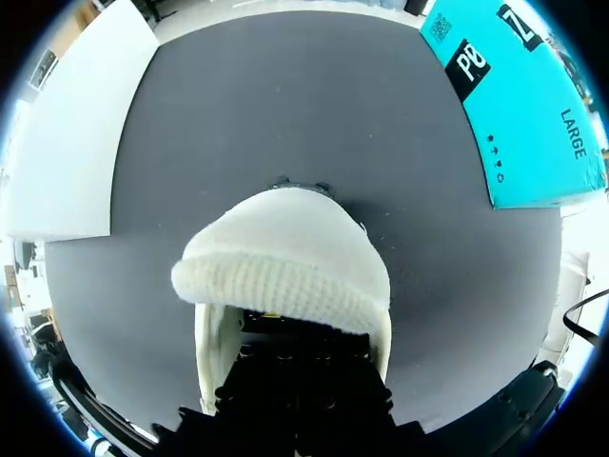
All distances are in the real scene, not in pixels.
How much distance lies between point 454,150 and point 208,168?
8.94 inches

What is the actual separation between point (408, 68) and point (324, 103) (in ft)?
0.41

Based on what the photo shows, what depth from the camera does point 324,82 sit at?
15.2cm

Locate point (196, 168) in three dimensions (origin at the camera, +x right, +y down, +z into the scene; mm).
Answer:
(-91, -47, 146)

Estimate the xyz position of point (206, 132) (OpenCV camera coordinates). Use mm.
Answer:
(-86, -80, 148)

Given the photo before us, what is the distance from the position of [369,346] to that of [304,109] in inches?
6.69

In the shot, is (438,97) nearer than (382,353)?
No

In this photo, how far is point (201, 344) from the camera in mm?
66

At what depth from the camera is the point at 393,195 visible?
146 millimetres

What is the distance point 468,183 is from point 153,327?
1.121 feet

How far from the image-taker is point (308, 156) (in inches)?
5.79

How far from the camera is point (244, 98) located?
5.91 inches

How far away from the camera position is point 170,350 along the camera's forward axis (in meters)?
0.14

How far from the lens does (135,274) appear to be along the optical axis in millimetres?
140

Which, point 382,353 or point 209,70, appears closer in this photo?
point 382,353

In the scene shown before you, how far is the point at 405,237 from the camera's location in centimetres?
14.5

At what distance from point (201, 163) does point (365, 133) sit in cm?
13.8

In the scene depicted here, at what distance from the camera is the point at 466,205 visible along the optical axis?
0.15 meters

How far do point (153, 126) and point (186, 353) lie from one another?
23.1 centimetres

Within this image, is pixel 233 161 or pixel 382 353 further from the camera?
pixel 233 161

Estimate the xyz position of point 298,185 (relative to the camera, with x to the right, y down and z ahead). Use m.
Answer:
(-0.006, -0.029, 0.145)
